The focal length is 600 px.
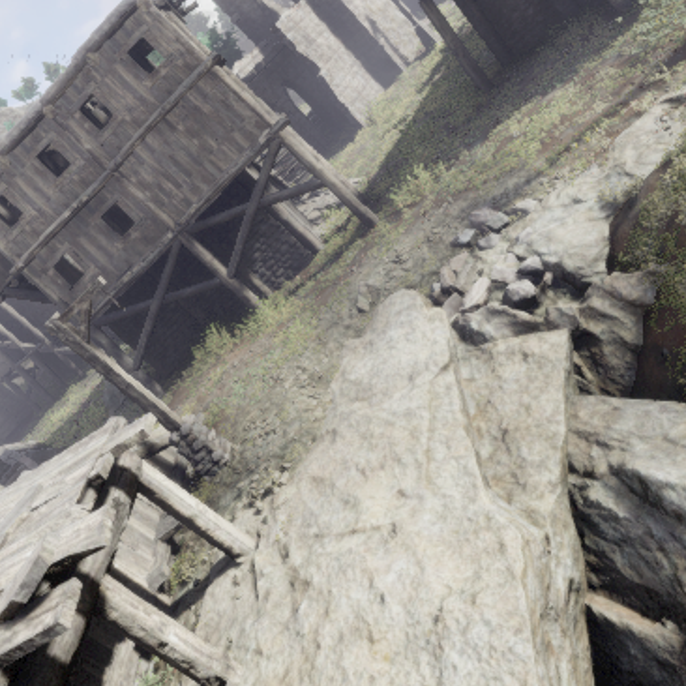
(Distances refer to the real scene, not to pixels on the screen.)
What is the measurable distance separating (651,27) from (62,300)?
18.3m

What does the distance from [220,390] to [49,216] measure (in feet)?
26.8

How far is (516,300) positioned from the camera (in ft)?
38.4

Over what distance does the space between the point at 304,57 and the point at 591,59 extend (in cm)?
1757

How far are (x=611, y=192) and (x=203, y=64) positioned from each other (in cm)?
1203

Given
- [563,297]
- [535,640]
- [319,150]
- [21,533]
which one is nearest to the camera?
[535,640]

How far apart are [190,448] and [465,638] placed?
7935 mm

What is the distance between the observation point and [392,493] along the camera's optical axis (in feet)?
29.7

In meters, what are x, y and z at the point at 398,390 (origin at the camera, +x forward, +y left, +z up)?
(11.27, -0.94, -0.78)

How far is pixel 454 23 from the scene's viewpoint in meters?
34.0

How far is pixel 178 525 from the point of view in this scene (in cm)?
1168

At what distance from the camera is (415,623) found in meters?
7.11

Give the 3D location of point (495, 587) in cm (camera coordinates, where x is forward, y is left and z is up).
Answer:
(685, -152, -246)

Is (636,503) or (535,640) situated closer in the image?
(535,640)

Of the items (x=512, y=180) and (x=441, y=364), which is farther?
(x=512, y=180)

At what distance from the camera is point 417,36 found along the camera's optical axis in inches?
1410

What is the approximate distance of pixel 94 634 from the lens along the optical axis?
9410 mm

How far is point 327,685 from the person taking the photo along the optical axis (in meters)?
7.23

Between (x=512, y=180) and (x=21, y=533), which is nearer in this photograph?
(x=21, y=533)

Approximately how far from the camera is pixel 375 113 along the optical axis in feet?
100

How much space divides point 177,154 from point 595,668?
52.9 ft

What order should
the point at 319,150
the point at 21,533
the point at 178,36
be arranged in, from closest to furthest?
the point at 21,533 < the point at 178,36 < the point at 319,150

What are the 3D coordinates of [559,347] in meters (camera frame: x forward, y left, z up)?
(10.07, -3.37, 0.01)
